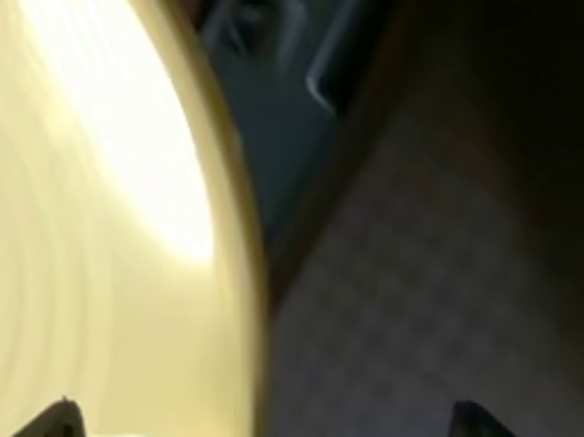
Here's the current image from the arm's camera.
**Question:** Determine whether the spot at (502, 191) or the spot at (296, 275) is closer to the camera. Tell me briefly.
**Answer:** The spot at (502, 191).

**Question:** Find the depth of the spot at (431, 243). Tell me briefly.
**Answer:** About 34.8 cm.

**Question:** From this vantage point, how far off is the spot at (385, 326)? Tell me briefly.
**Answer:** 35.2 cm, roughly.

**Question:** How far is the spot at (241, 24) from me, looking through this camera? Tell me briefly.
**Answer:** That's 33.9 cm.

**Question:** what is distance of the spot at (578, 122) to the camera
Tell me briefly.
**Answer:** The camera is 31.9 cm from the spot at (578, 122).

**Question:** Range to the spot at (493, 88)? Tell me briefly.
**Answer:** The depth is 34.6 cm.

